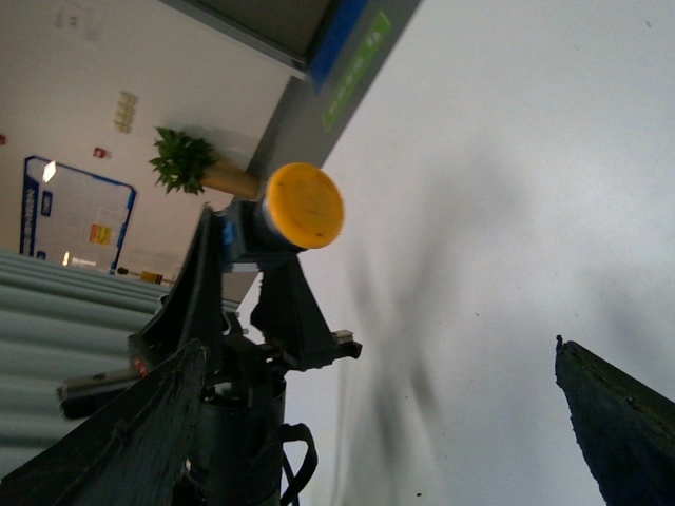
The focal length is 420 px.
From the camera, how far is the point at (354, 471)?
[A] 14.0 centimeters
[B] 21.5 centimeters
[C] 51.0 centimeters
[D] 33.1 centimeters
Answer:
D
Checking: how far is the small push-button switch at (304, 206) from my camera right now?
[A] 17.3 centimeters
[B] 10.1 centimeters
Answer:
A
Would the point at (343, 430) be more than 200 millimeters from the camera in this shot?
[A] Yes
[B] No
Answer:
A
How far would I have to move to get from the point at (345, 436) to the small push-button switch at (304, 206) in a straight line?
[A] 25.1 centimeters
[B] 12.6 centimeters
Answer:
A
